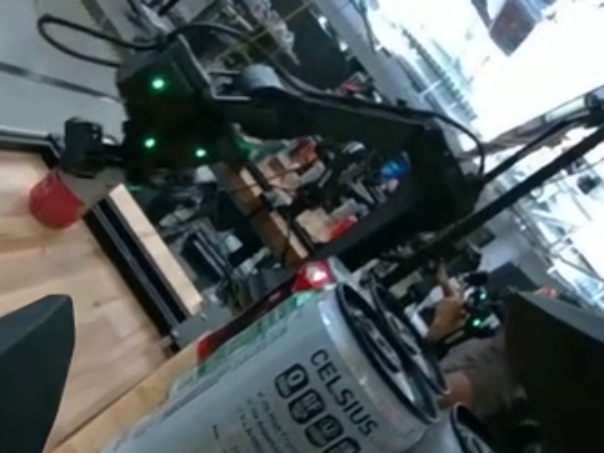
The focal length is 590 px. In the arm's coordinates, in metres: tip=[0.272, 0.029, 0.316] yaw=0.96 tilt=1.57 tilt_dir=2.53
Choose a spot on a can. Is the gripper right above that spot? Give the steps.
Can: pixel (308, 406)
Where the gripper would land: below the picture
Gap right in the picture ≈ 0.053 m
Gap up in the picture ≈ 0.054 m
Picture right, in the arm's axes = (cos(yaw), sin(yaw)) = (cos(0.96), sin(0.96)) = (0.574, 0.819)
Picture up, in the arm's axes = (-sin(yaw), cos(yaw)) = (-0.819, 0.574)
Move = gap right × picture right + gap up × picture up = 0.053 × (0.574, 0.819) + 0.054 × (-0.819, 0.574) = (-0.014, 0.074) m
Goal = tip + move = (0.272, 0.029) + (-0.014, 0.074) = (0.258, 0.103) m
Distance to move = √((-0.014)² + 0.074²) = 0.075 m
Lined up (within 0.02 m)? 0.075 ≥ 0.02, so no
